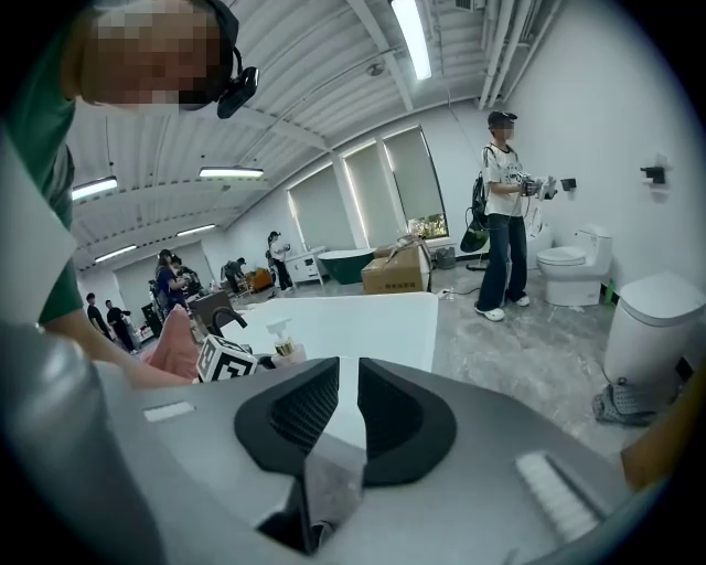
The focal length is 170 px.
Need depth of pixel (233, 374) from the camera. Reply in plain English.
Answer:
0.6 ft from the camera.
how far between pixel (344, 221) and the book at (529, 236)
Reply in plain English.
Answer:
I don't see a book.
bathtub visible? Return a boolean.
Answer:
true
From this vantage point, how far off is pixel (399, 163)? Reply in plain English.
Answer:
Its depth is about 8.8 ft.
